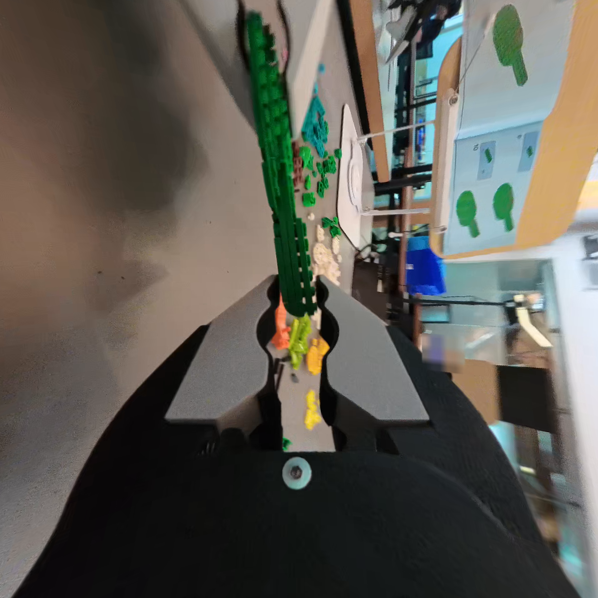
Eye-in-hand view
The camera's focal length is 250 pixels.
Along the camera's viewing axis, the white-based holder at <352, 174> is 18.6 in out.
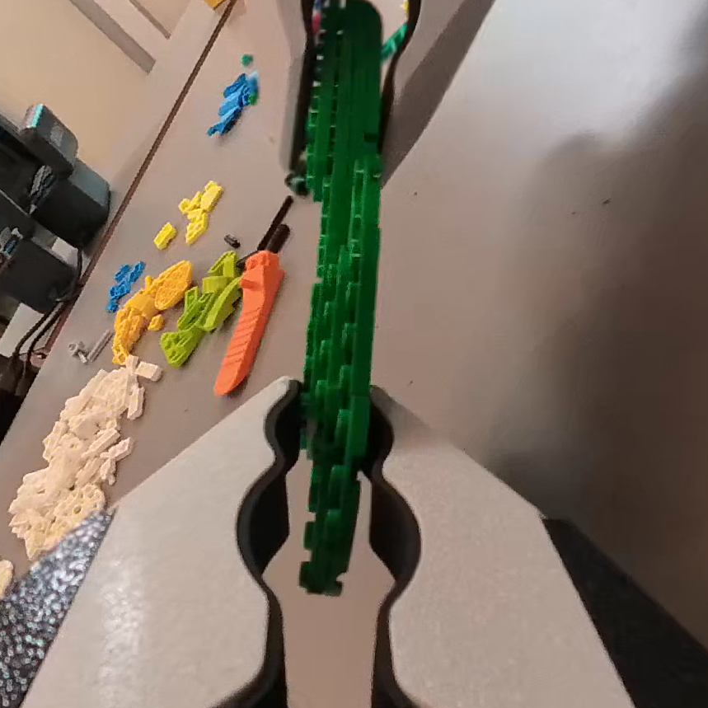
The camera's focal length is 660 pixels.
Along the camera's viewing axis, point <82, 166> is 24.0 in out.
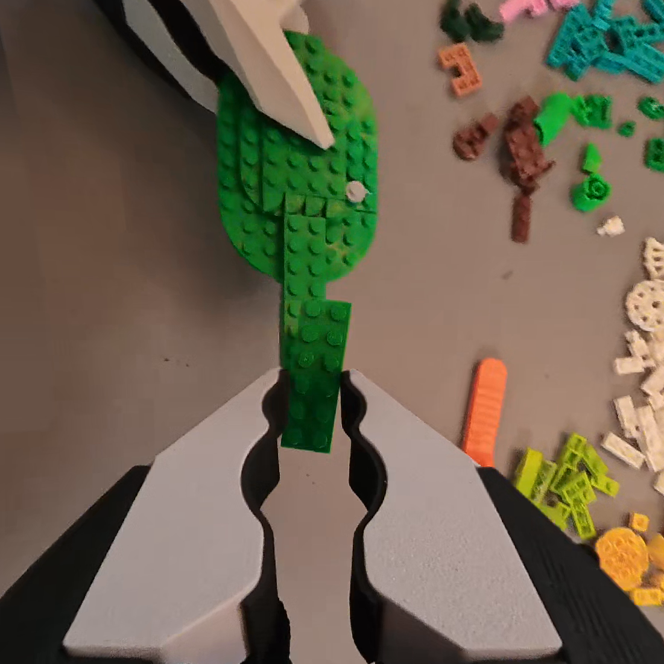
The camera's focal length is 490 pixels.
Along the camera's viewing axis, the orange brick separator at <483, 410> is 9.7 in out.
